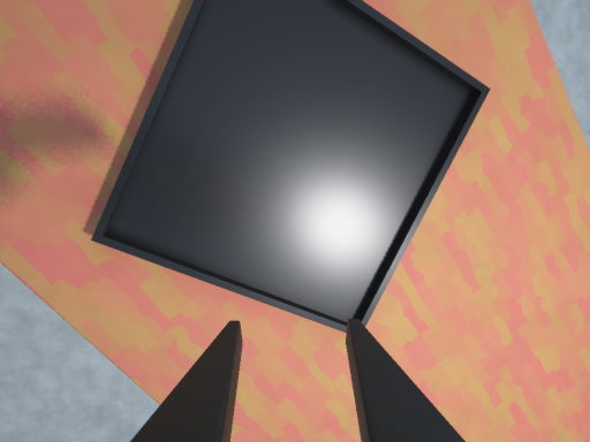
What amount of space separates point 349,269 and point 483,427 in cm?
28.5

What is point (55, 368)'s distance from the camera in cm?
122.0

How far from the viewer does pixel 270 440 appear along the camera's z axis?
394 millimetres

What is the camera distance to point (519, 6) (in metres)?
0.351

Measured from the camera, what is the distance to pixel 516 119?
37.6 centimetres

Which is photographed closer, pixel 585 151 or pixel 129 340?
pixel 129 340

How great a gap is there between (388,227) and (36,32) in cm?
32.6

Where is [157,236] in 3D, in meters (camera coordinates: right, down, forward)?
(-0.116, 0.013, 0.319)

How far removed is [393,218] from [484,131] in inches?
4.91

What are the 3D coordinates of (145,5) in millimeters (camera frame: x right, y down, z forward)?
(-112, -162, 283)

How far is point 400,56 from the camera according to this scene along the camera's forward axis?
0.333 meters

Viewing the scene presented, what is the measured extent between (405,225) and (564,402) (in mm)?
347

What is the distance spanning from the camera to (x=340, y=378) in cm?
39.6

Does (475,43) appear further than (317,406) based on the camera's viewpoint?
No

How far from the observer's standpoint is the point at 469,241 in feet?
1.297

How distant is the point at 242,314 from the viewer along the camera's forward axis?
1.166ft
